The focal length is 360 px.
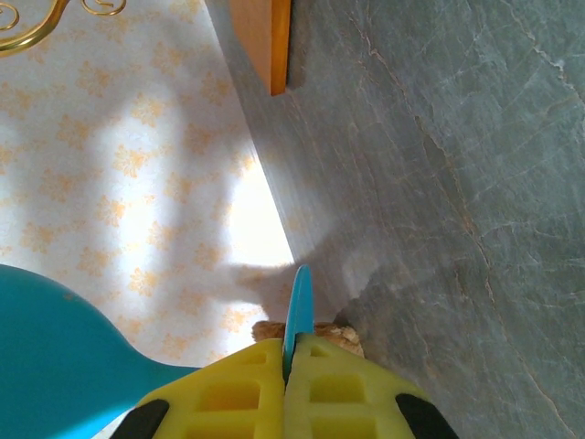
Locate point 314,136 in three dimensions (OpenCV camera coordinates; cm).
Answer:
(2.8, -8.7, 37.4)

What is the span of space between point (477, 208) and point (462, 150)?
33 mm

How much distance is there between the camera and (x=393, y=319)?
1.197 feet

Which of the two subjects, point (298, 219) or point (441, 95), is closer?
point (441, 95)

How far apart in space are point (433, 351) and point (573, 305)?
16.3 cm

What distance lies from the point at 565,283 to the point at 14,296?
22.2 centimetres

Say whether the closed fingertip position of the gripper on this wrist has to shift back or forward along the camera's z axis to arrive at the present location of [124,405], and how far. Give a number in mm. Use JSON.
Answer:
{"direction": "forward", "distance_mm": 18}

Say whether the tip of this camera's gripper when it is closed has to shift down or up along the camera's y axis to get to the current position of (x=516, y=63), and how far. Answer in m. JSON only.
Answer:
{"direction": "up", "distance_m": 0.098}

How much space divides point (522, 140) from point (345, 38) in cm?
14.9

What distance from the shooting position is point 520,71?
143 mm

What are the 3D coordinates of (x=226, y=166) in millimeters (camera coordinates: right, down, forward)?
(-116, -100, 675)

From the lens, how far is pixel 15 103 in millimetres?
568

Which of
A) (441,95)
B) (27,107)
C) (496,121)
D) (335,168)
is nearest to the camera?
(496,121)

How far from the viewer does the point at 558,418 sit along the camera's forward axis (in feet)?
0.647

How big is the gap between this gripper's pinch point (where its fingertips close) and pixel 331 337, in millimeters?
426

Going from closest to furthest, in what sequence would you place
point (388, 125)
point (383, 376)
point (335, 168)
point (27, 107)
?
point (383, 376)
point (388, 125)
point (335, 168)
point (27, 107)

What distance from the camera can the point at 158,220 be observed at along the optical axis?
0.657 m

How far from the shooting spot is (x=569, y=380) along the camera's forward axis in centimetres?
18.0

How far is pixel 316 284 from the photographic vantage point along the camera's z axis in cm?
63.1

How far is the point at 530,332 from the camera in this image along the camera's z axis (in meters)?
0.191

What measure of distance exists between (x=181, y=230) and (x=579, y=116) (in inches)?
24.60

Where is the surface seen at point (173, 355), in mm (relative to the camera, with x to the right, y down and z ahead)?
(-227, 266, 706)

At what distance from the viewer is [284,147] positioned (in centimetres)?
49.8

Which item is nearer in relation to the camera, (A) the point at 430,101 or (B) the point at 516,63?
(B) the point at 516,63

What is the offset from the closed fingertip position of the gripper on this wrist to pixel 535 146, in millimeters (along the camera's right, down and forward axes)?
(102, -66, 56)

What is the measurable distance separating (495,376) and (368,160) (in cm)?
17.6

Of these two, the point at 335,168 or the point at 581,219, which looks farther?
the point at 335,168
